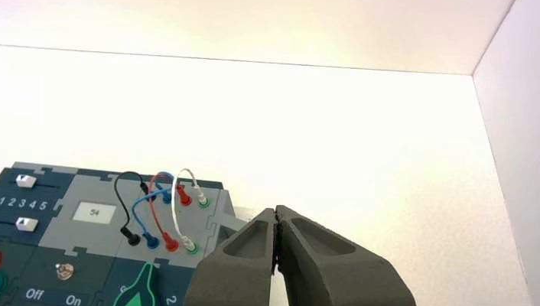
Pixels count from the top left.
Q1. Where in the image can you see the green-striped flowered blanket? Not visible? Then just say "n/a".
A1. n/a

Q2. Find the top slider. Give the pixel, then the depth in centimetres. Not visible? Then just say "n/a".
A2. <26, 180>, 41 cm

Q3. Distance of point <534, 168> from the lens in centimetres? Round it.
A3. 43

